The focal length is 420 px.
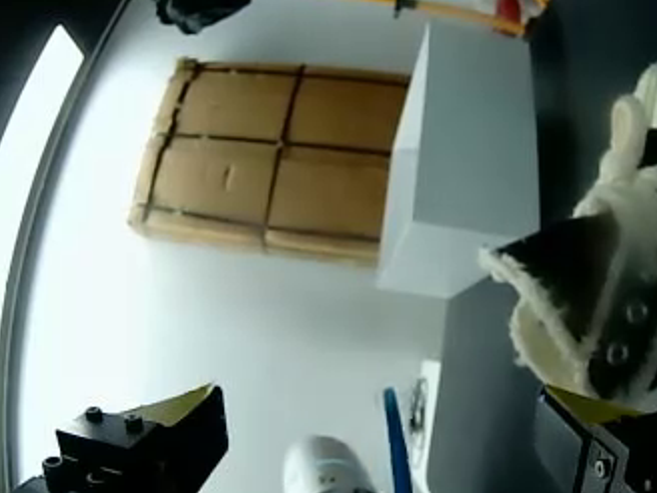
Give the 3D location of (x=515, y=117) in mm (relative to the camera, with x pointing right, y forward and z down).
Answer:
(216, 446, -153)

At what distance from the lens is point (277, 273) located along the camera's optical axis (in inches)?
64.26

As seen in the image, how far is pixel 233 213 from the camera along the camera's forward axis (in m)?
1.588

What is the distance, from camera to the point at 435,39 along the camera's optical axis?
0.478 metres

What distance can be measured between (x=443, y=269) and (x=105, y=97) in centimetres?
204.6

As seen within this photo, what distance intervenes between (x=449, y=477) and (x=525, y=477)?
271 mm

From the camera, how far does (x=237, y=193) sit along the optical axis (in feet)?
5.267

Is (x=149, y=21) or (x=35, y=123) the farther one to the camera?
(x=149, y=21)

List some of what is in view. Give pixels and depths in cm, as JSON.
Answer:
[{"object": "shoe", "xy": [631, 259], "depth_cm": 13.3}]

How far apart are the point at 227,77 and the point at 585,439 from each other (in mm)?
1911

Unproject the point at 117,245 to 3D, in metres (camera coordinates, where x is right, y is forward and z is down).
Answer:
(-0.925, 1.688, -0.004)

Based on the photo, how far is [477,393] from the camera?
52.1 cm

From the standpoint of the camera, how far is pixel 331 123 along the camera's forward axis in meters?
1.650

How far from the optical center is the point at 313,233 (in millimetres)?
1554

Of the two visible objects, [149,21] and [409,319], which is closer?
[409,319]

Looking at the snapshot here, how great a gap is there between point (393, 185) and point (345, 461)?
540 mm

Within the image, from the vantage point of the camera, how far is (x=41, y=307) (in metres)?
1.641

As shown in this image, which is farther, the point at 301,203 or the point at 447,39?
the point at 301,203
